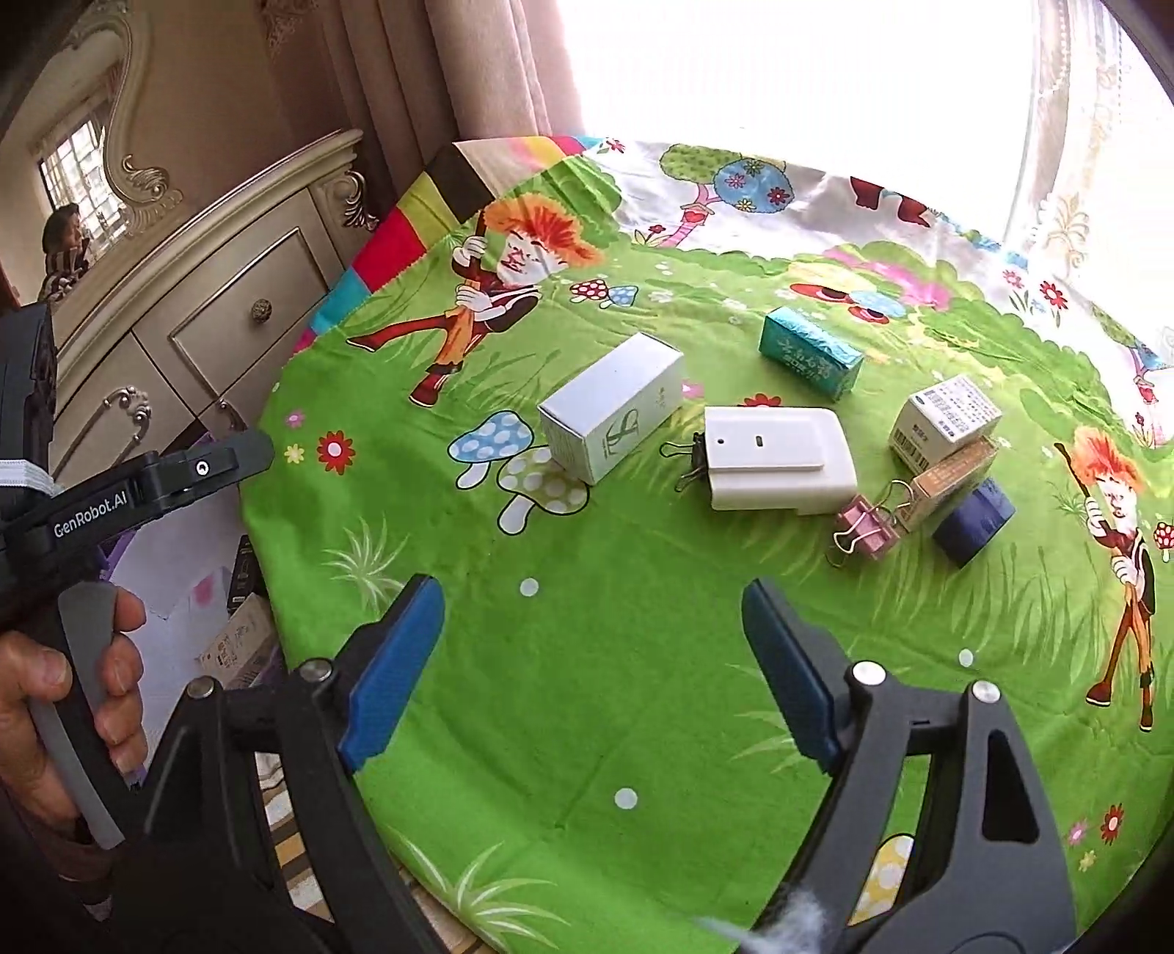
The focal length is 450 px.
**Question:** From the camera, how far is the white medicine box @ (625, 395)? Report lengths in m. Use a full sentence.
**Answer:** From the viewpoint of this photo, the white medicine box @ (625, 395) is 0.235 metres away.

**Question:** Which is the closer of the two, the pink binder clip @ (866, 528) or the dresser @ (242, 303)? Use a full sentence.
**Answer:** In this photo, of the pink binder clip @ (866, 528) and the dresser @ (242, 303), the one closer to the camera is the pink binder clip.

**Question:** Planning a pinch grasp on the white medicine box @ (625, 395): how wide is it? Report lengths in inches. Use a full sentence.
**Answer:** The white medicine box @ (625, 395) is roughly 2.0 inches across.

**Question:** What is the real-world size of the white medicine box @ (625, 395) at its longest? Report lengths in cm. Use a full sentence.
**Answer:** From one end to the other, the white medicine box @ (625, 395) is roughly 9.2 centimetres.

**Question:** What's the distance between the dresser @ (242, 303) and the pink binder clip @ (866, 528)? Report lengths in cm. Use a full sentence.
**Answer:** As the crow flies, the dresser @ (242, 303) to the pink binder clip @ (866, 528) is 62.2 centimetres.

